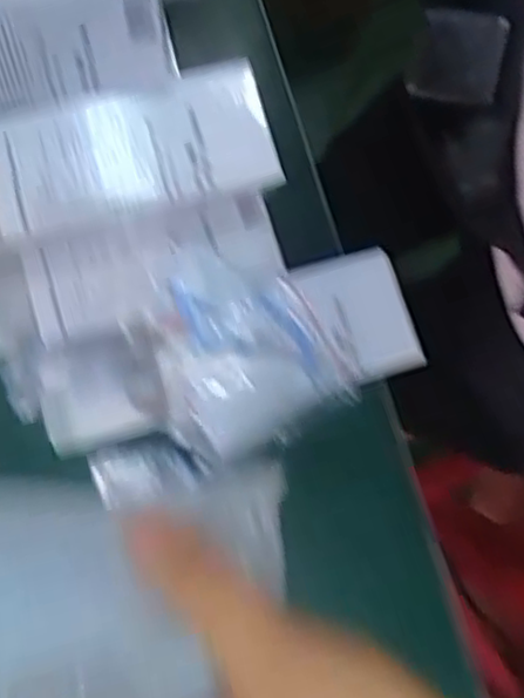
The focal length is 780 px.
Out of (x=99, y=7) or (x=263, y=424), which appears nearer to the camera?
(x=99, y=7)

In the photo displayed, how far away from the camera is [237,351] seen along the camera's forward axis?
494 millimetres

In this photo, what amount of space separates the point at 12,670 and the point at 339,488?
709 millimetres

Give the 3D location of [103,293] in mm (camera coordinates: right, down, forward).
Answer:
(-100, -34, 493)

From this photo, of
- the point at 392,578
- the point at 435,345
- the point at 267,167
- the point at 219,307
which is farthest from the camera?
the point at 392,578

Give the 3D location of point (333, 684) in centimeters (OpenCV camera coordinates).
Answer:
(1.8, 9.2, 26.1)

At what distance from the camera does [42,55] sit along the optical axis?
1.276ft

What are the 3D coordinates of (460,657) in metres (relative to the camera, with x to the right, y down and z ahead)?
(0.173, 0.268, 0.852)

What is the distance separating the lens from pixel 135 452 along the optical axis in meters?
0.561

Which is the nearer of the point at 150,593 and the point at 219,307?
the point at 150,593

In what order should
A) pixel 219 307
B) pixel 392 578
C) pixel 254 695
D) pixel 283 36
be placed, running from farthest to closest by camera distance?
pixel 283 36, pixel 392 578, pixel 219 307, pixel 254 695

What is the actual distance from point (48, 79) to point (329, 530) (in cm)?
61.3

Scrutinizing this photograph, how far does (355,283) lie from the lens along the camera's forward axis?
51.6 cm

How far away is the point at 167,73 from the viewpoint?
1.373 feet

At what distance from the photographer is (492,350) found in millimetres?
716

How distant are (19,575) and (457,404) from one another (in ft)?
1.781

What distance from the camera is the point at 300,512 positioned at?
2.932ft

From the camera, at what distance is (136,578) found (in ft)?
0.837

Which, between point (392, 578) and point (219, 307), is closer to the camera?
point (219, 307)

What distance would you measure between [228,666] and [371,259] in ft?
1.032

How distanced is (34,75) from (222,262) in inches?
6.77

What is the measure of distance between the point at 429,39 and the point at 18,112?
241mm

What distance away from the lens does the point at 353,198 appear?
847 mm
